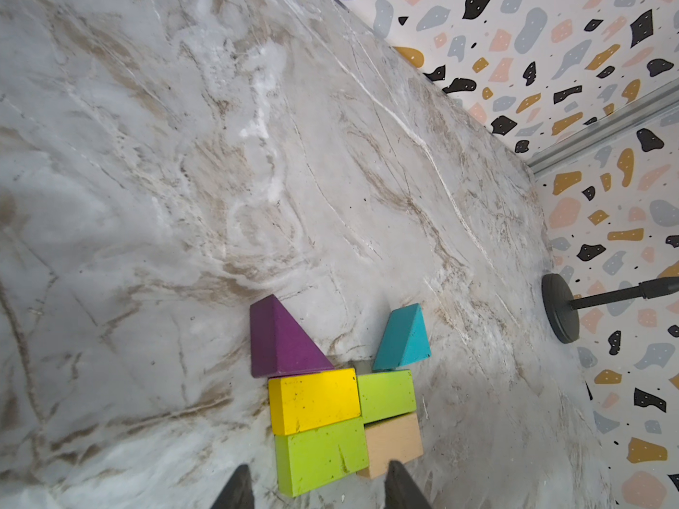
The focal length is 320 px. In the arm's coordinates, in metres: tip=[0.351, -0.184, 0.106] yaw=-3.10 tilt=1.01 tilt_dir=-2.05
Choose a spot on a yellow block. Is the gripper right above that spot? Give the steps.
Yellow block: at (312, 401)
Where the gripper would land: (203, 456)
Offset right in the picture ≈ 0.057 m
Offset up in the picture ≈ 0.026 m
Picture right, in the arm's axes = (cos(yaw), sin(yaw)) = (cos(-3.10), sin(-3.10)) = (-0.999, -0.042)
Picture up, in the arm's axes = (-sin(yaw), cos(yaw)) = (0.042, -0.999)
Move = offset right * picture right + offset up * picture up = 0.057 * (-0.999, -0.042) + 0.026 * (0.042, -0.999) = (-0.056, -0.028) m
Target = tip + move = (0.351, -0.184) + (-0.056, -0.028) = (0.295, -0.212) m
Distance to move = sqrt((-0.056)^2 + (-0.028)^2) = 0.063 m
Lined up (within 0.02 m)? 0.063 >= 0.02, so no
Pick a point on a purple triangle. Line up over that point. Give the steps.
Purple triangle: at (286, 353)
Where the gripper would land: (203, 456)
Offset right in the picture ≈ 0.028 m
Offset up in the picture ≈ 0.047 m
Picture right, in the arm's axes = (cos(yaw), sin(yaw)) = (cos(-3.10), sin(-3.10)) = (-0.999, -0.042)
Picture up, in the arm's axes = (-sin(yaw), cos(yaw)) = (0.042, -0.999)
Move = offset right * picture right + offset up * picture up = 0.028 * (-0.999, -0.042) + 0.047 * (0.042, -0.999) = (-0.026, -0.048) m
Target = tip + move = (0.351, -0.184) + (-0.026, -0.048) = (0.325, -0.232) m
Distance to move = sqrt((-0.026)^2 + (-0.048)^2) = 0.055 m
Lined up before moving (within 0.02 m)? 0.055 >= 0.02, so no
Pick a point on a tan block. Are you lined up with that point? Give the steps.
Tan block: at (392, 437)
Where the gripper would land: (203, 456)
Offset right in the picture ≈ 0.129 m
Offset up in the picture ≈ 0.006 m
Picture right, in the arm's axes = (cos(yaw), sin(yaw)) = (cos(-3.10), sin(-3.10)) = (-0.999, -0.042)
Picture up, in the arm's axes = (-sin(yaw), cos(yaw)) = (0.042, -0.999)
Move = offset right * picture right + offset up * picture up = 0.129 * (-0.999, -0.042) + 0.006 * (0.042, -0.999) = (-0.129, -0.011) m
Target = tip + move = (0.351, -0.184) + (-0.129, -0.011) = (0.222, -0.195) m
Distance to move = sqrt((-0.129)^2 + (-0.011)^2) = 0.129 m
Lined up (within 0.02 m)? 0.129 >= 0.02, so no
